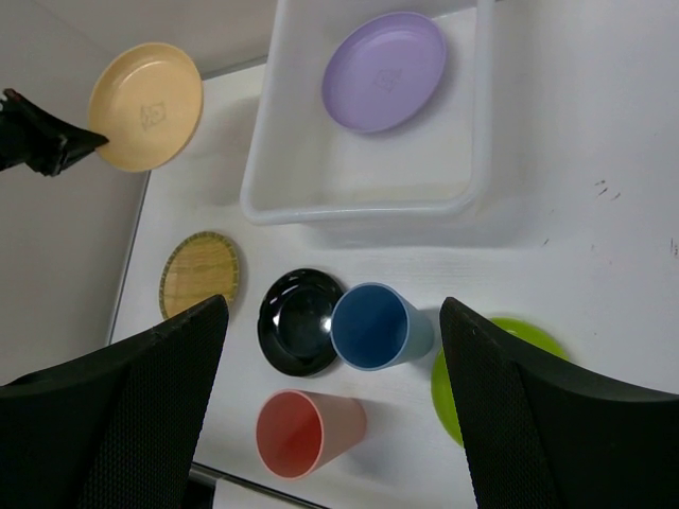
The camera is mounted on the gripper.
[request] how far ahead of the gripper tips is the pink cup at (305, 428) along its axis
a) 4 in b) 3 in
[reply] b
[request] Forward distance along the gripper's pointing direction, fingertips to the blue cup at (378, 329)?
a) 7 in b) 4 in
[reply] a
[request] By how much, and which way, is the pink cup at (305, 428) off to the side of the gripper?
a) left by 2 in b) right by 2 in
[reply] a
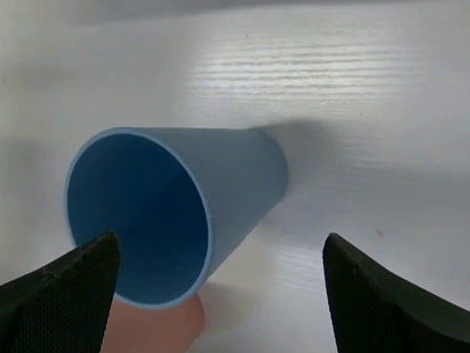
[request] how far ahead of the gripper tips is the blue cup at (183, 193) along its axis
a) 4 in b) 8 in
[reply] a
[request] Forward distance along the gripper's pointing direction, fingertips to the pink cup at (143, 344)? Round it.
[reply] 1 in
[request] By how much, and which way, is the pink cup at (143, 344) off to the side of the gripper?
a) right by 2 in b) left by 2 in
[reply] b
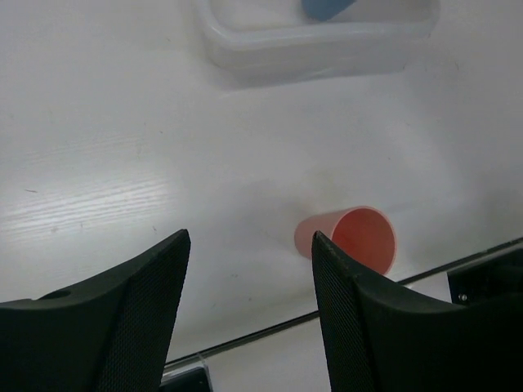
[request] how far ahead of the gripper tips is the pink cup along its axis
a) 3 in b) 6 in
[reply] b
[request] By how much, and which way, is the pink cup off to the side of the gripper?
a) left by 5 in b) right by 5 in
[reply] b
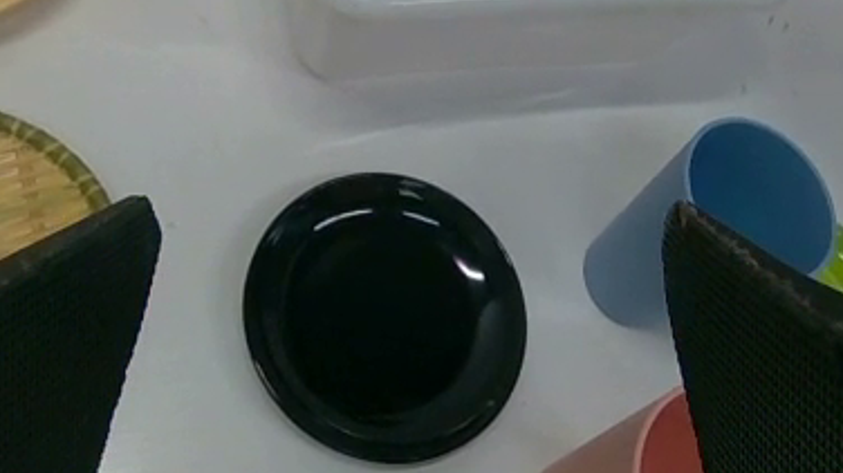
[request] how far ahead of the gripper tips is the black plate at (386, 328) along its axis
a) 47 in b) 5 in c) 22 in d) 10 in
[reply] b
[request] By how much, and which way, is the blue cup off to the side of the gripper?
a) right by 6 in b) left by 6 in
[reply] a
